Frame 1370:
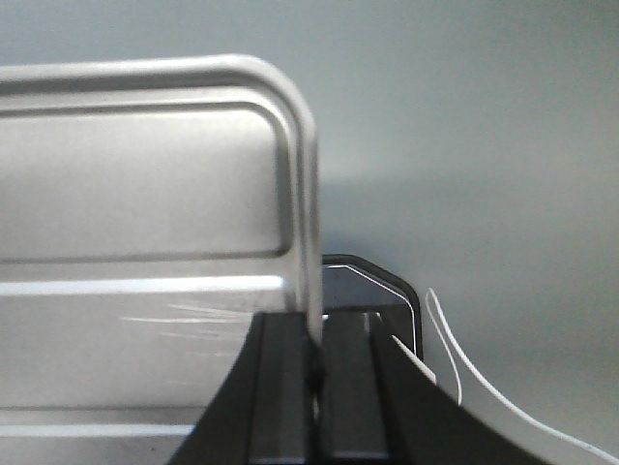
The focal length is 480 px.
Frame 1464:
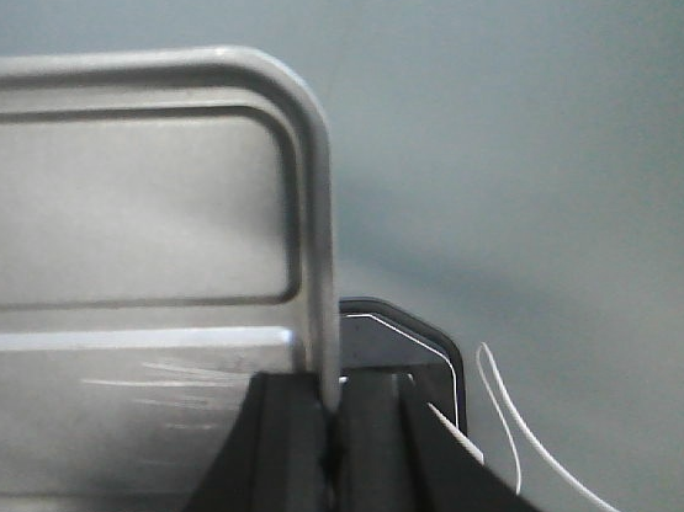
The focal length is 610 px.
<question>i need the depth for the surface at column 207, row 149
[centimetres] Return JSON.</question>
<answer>{"value_cm": 11.6}</answer>
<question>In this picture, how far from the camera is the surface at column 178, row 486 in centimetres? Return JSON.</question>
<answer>{"value_cm": 13.2}</answer>
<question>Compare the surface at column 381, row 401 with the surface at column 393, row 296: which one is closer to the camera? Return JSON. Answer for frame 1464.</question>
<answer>{"value": "surface at column 381, row 401"}</answer>
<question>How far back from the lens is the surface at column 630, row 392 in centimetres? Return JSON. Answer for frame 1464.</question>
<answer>{"value_cm": 99.2}</answer>
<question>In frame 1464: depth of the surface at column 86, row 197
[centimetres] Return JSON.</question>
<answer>{"value_cm": 11.5}</answer>
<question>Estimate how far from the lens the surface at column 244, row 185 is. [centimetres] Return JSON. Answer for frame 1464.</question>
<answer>{"value_cm": 11.7}</answer>
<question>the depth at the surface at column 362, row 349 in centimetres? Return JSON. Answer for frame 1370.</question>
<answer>{"value_cm": 10.0}</answer>
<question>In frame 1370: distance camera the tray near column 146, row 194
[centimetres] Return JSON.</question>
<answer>{"value_cm": 12.0}</answer>
